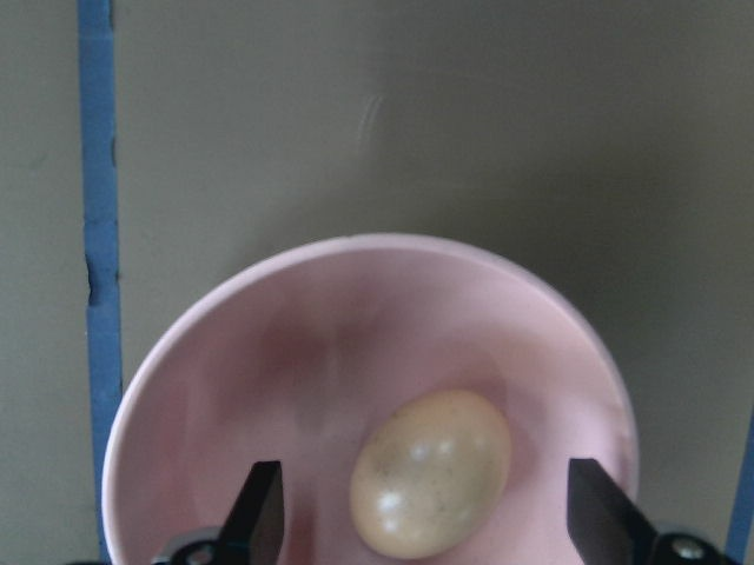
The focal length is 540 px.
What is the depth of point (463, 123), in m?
0.175
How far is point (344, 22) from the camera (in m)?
0.166
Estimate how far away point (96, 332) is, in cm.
17.5
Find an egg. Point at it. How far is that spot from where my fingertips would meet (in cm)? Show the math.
Where the fingertips would meet: pixel (422, 479), depth ≈ 16.0 cm
Egg: pixel (430, 470), depth ≈ 15.6 cm
Ahead = object depth - fingertip depth = 15.6 - 16.0 = -0.4 cm
Right of the fingertips ≈ 0.2 cm
Down from the fingertips ≈ -0.4 cm
Straight-line distance = √(ahead² + right² + down²) = √((-0.4)² + 0.2² + (-0.4)²) = 0.6 cm
